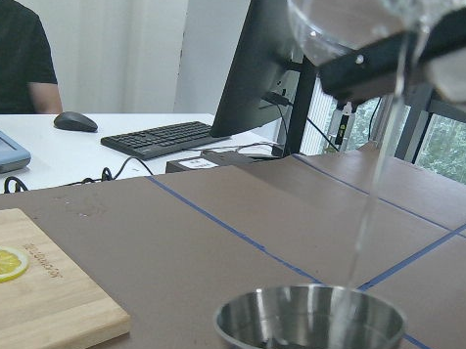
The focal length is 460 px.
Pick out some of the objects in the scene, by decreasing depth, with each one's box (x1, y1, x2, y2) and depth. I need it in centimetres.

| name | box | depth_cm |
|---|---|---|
| black computer mouse | [54, 111, 98, 132] | 118.9 |
| black keyboard | [101, 121, 228, 160] | 116.5 |
| black box | [165, 152, 257, 173] | 102.2 |

